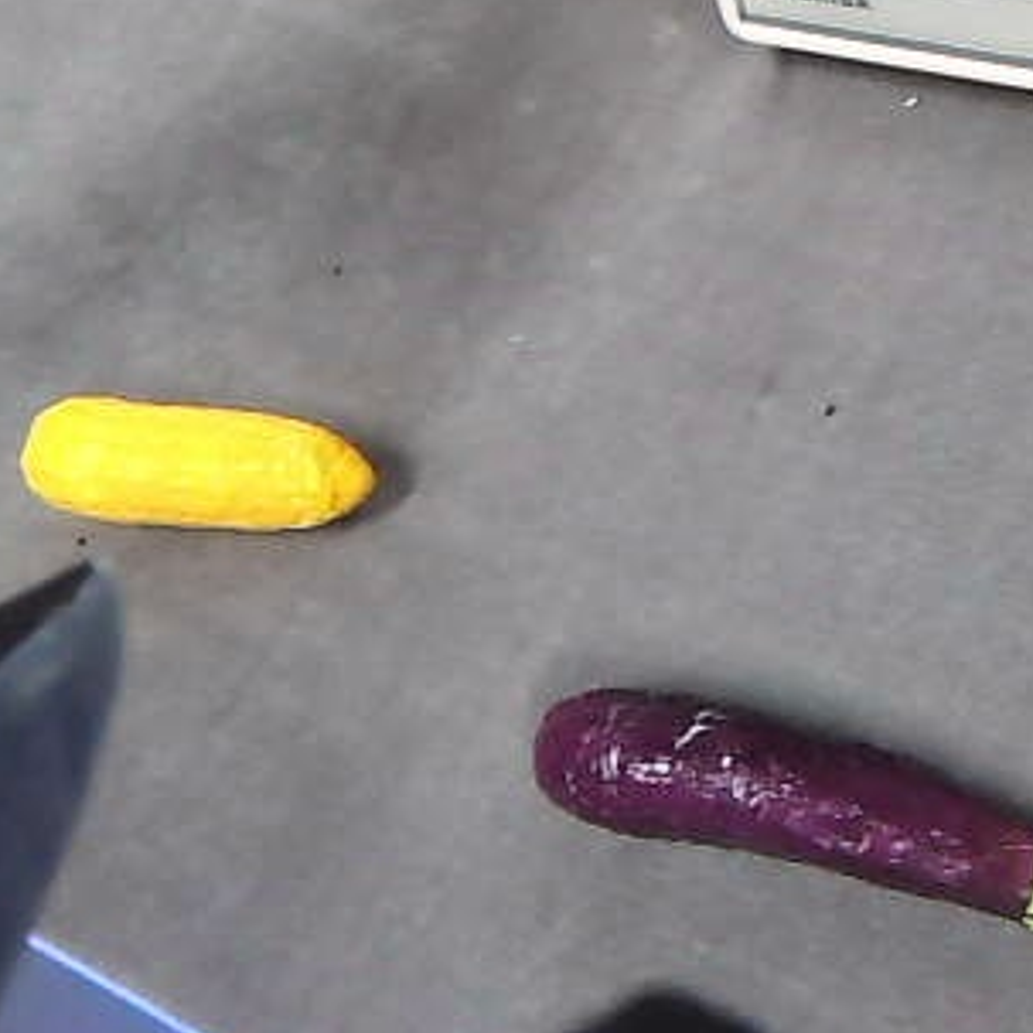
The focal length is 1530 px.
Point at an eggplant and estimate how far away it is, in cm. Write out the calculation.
Location: (642, 765)
Opposite edges: (834, 869), (863, 746)
Size in pixels = √((863 − 834)² + (869 − 746)²) = 126 px
Real size ≈ 3.2 cm
Distance = focal length × real size ÷ size in pixels = 1530 × 3.2 ÷ 126 = 38.9 cm
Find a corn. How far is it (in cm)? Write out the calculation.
Location: (107, 458)
Opposite edges: (25, 450), (372, 484)
Size in pixels = √((372 − 25)² + (484 − 450)²) = 349 px
Real size ≈ 12.5 cm
Distance = focal length × real size ÷ size in pixels = 1530 × 12.5 ÷ 349 = 54.8 cm
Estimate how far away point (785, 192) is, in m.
0.578
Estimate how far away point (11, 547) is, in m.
0.570
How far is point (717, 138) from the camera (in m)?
0.604
